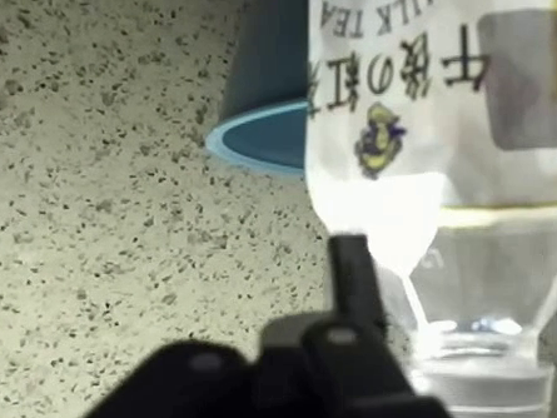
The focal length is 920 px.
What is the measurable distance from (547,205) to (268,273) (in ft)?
0.997

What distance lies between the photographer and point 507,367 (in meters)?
0.179

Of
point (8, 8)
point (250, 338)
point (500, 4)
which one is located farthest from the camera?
point (250, 338)

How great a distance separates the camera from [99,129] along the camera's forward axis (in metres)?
0.439

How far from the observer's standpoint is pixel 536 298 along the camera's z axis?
17.8cm

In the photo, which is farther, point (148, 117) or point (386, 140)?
point (148, 117)

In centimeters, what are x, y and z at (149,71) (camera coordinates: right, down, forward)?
(-6.3, -6.7, 45.1)

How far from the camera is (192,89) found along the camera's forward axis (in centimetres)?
45.9

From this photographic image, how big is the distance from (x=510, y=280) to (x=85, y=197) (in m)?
0.291

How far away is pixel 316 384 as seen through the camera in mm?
117

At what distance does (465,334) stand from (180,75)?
0.304 metres

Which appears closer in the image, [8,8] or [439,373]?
[439,373]

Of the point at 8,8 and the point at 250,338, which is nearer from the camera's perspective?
the point at 8,8

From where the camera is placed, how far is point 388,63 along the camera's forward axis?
181 mm

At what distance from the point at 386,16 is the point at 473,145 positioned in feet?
0.105

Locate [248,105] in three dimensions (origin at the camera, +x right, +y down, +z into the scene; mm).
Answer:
(-10, -35, 310)

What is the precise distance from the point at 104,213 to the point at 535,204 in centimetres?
29.5

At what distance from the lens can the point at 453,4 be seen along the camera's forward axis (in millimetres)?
175

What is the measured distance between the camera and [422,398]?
105 millimetres

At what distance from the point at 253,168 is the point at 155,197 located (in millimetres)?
54

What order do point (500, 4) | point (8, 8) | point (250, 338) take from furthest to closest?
point (250, 338), point (8, 8), point (500, 4)

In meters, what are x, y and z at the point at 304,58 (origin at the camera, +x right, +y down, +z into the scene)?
(0.008, -0.047, 0.284)

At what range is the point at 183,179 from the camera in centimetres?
45.4
